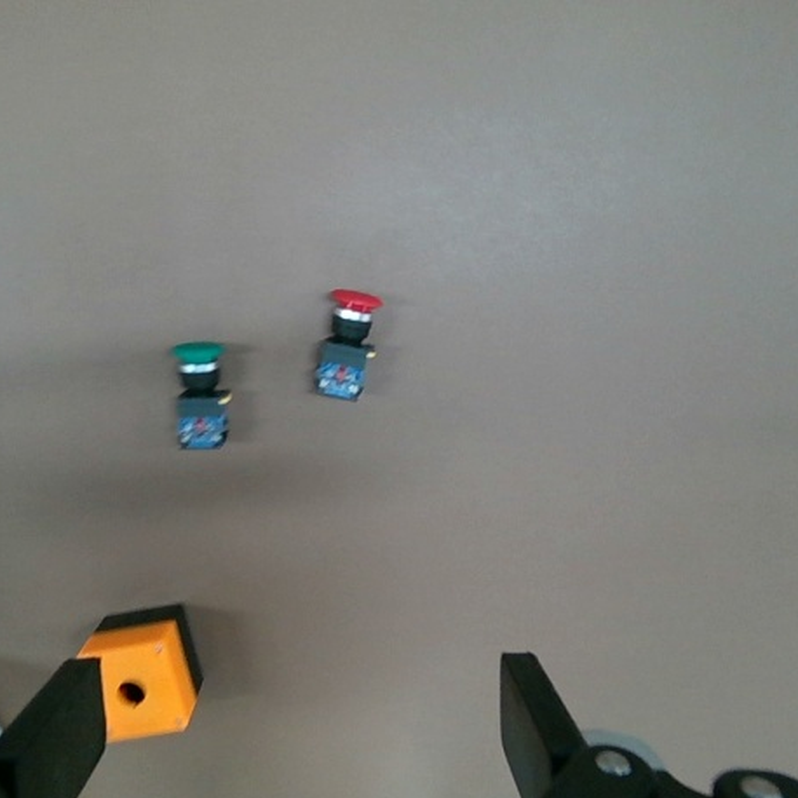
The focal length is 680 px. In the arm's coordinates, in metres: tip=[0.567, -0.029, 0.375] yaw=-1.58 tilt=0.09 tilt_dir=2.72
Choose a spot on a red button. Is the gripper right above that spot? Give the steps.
Red button: pixel (347, 344)
Where the gripper would land: (347, 399)
Gap right in the image ~ 0.001 m
Gap up in the image ~ 0.045 m
Image right, in the arm's axes = (cos(yaw), sin(yaw)) = (cos(-1.58), sin(-1.58)) = (-0.009, -1.000)
Image up, in the arm's axes = (-sin(yaw), cos(yaw)) = (1.000, -0.009)
Move = gap right * image right + gap up * image up = 0.001 * (-0.009, -1.000) + 0.045 * (1.000, -0.009) = (0.045, -0.001) m
Goal = tip + move = (0.567, -0.029) + (0.045, -0.001) = (0.612, -0.030) m
Distance to move = sqrt(0.045**2 + (-0.001)**2) = 0.045 m
Lined up (within 0.02 m)? 0.045 >= 0.02, so no
